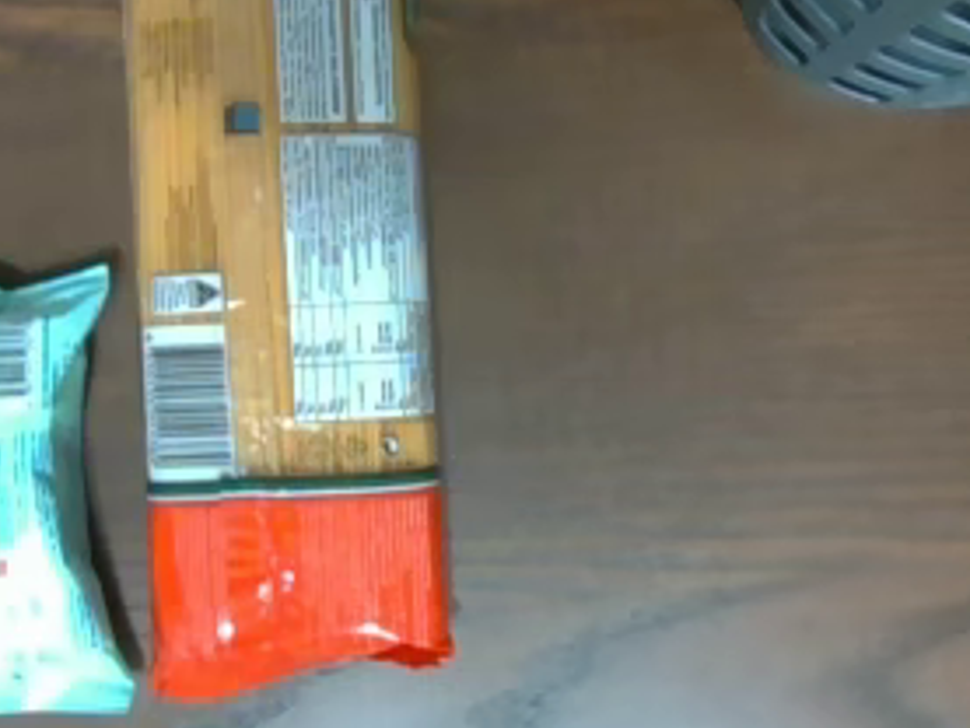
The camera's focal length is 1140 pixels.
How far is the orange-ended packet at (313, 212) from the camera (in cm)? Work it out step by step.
Real span ≈ 8.0 cm
Opposite edges: (137, 220), (420, 208)
Span in pixels = √((420 - 137)² + (220 - 208)²) = 283 px
Distance from the camera = focal length · real span / span in pixels = 1140 · 8.0 / 283 = 32.2 cm
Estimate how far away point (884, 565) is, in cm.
36.0
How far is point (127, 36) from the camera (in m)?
0.33
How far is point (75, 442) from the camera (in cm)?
33.3
